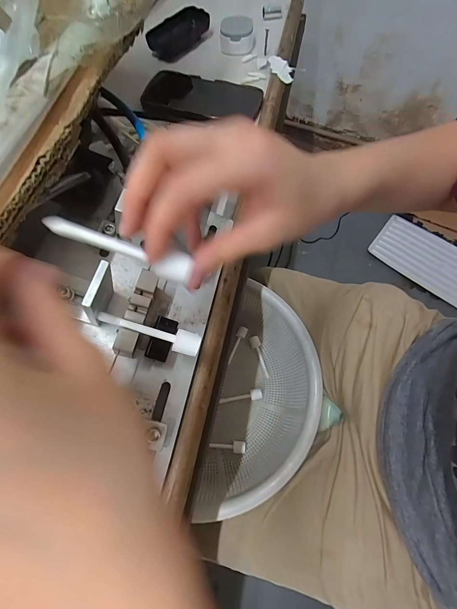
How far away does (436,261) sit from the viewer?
1.122m

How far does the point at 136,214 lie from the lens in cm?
15.6

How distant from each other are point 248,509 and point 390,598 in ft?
0.543

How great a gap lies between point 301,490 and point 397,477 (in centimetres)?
12.2

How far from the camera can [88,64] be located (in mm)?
209

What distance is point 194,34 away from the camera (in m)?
0.503

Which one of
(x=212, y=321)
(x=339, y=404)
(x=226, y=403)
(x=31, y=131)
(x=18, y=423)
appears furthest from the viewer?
(x=226, y=403)

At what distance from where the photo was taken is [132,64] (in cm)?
46.7

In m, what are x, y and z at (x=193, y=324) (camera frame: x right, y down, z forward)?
(-0.034, 0.019, 0.277)

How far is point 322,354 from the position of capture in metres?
0.446

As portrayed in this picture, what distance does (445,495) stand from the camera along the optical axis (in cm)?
26.1

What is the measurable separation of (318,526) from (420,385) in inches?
8.01

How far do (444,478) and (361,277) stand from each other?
3.331ft

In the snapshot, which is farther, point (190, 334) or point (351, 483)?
point (351, 483)

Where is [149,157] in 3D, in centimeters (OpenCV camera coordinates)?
(-3.9, -7.2, 14.2)

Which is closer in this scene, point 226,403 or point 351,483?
point 351,483

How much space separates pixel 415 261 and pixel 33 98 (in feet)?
4.198

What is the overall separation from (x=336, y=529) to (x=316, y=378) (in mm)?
184

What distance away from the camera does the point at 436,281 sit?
44.11 inches

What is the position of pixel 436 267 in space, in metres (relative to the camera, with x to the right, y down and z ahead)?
(0.808, -0.143, 1.124)

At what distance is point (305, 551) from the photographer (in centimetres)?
34.1

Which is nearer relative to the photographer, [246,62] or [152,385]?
[152,385]

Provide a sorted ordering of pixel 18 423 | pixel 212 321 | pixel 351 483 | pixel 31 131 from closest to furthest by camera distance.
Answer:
pixel 18 423
pixel 31 131
pixel 212 321
pixel 351 483
